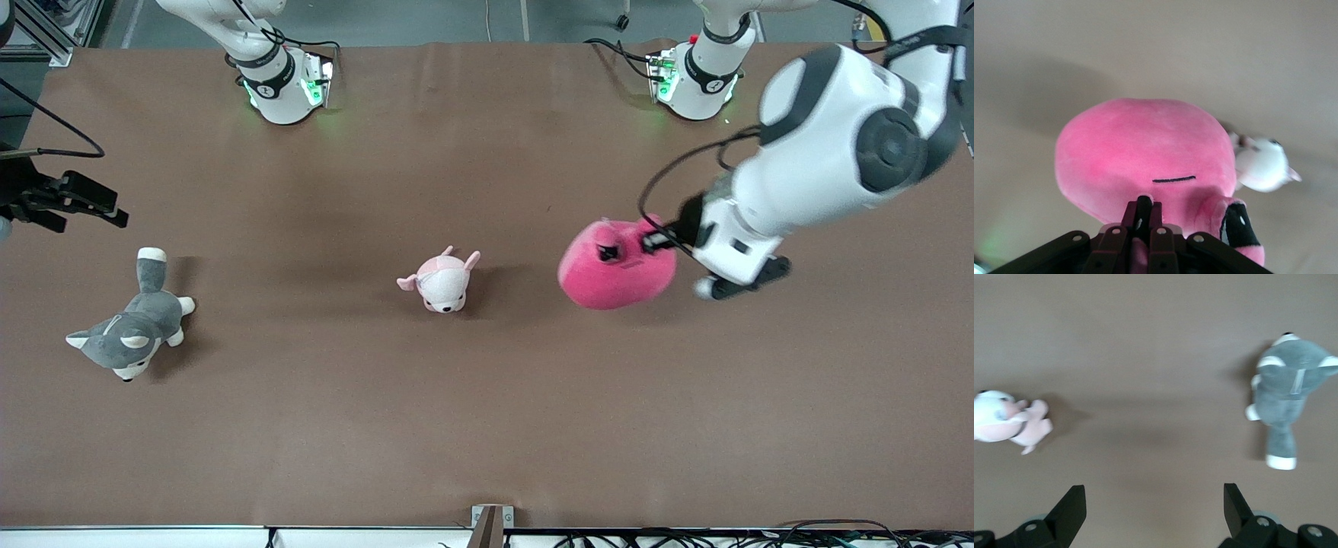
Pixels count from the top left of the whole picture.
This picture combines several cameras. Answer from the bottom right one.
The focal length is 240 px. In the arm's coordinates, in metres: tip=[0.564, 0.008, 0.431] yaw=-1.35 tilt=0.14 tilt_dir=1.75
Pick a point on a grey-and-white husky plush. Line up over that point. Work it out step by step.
Grey-and-white husky plush: at (1291, 389)
Going straight down, the gripper lands at: (1189, 407)
Error right in the picture ≈ 0.193 m
Error up in the picture ≈ 0.051 m
Picture right, in the arm's axes = (cos(yaw), sin(yaw)) = (cos(-1.35), sin(-1.35)) = (0.219, -0.976)
Picture up, in the arm's axes = (-sin(yaw), cos(yaw)) = (0.976, 0.219)
Move = error right * picture right + error up * picture up = 0.193 * (0.219, -0.976) + 0.051 * (0.976, 0.219) = (0.092, -0.177) m
Target = tip + move = (0.564, 0.008) + (0.092, -0.177) = (0.656, -0.169) m
Length of the move = sqrt(0.092^2 + (-0.177)^2) = 0.199 m
Lined up already (within 0.02 m)? 0.199 >= 0.02, so no
